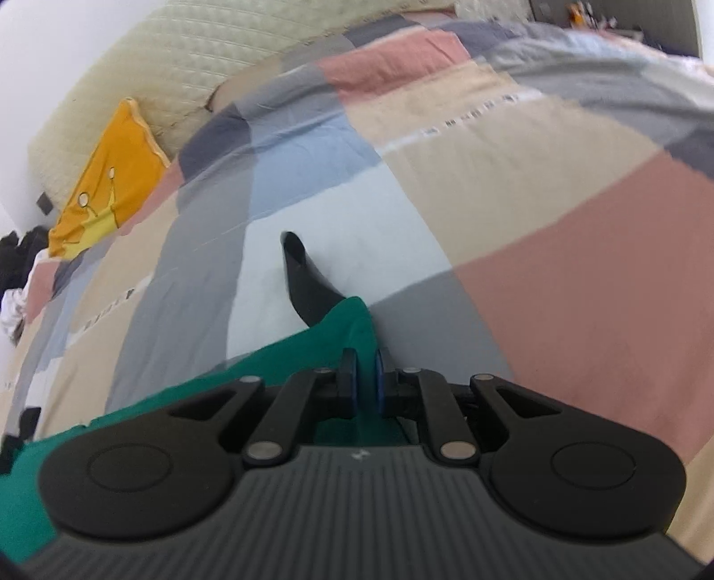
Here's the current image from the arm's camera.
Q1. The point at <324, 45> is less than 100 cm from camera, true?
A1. Yes.

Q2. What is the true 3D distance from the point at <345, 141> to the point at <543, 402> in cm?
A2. 41.3 cm.

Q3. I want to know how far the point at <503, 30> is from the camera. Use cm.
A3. 47.3 cm.

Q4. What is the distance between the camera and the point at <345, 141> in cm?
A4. 41.8 cm.

